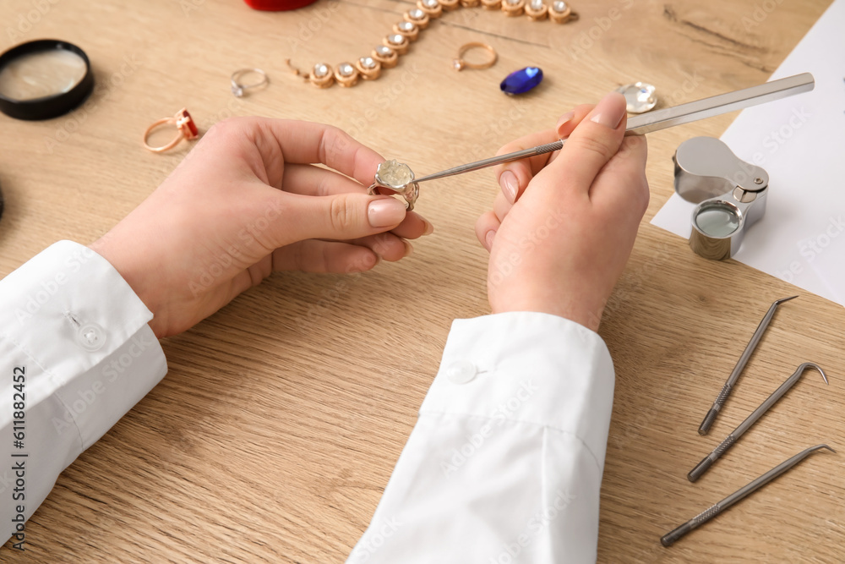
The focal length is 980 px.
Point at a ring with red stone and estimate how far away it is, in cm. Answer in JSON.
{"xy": [180, 125], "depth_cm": 54.9}
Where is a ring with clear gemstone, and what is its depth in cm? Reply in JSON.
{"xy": [396, 181], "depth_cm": 48.1}
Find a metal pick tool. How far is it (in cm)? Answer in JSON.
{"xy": [664, 117], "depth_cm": 46.6}
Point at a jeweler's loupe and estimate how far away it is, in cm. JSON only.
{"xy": [718, 195], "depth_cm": 49.0}
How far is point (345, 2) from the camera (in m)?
0.615
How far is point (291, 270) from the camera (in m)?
0.497
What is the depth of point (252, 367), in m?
0.459
